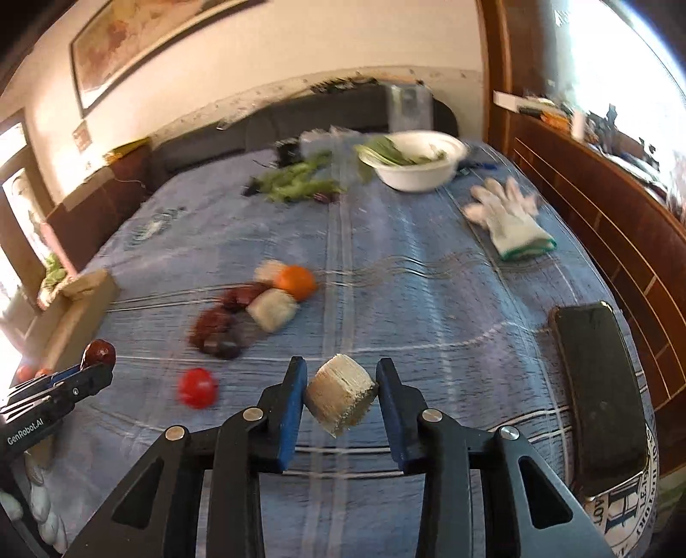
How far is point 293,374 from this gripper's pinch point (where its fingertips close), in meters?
0.034

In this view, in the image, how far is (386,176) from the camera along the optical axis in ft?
1.074

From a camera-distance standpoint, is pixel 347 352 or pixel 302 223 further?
pixel 302 223

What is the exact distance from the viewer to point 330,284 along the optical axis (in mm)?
235

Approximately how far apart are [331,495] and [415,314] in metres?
0.141

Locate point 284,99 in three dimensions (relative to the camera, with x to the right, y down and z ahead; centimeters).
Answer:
(-29.3, -106.6, 111.7)

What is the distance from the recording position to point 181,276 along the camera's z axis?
28.3 cm

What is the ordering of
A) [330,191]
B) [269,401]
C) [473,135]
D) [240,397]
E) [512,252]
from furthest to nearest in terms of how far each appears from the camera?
[473,135] → [330,191] → [512,252] → [240,397] → [269,401]

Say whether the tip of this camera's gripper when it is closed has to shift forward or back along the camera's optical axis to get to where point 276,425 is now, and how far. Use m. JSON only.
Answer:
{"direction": "back", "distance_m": 0.055}

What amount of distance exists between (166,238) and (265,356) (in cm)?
32.6

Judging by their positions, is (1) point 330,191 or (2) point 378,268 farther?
(1) point 330,191

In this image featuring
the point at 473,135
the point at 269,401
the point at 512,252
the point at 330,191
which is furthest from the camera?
the point at 473,135

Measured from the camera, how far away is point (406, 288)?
0.216 meters

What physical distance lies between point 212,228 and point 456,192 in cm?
35.7

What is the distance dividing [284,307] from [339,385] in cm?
11.2

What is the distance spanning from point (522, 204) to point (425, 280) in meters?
0.178

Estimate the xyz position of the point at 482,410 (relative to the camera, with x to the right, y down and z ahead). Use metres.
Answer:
(0.091, 0.073, 0.137)

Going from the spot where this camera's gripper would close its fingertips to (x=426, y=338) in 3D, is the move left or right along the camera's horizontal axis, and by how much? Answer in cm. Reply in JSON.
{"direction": "right", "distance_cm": 6.2}

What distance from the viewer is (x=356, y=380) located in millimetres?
105

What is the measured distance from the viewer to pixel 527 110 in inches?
20.18

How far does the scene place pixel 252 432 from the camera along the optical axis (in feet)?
0.226

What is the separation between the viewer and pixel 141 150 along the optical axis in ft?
4.185

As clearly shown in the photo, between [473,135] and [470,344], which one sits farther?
[473,135]

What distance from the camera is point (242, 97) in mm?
1168

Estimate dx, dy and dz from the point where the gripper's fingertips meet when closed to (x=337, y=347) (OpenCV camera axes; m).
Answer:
(-0.002, 0.001, 0.060)

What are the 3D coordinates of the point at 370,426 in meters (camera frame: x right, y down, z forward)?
(0.019, 0.079, 0.146)

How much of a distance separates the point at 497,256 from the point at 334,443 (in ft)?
0.734
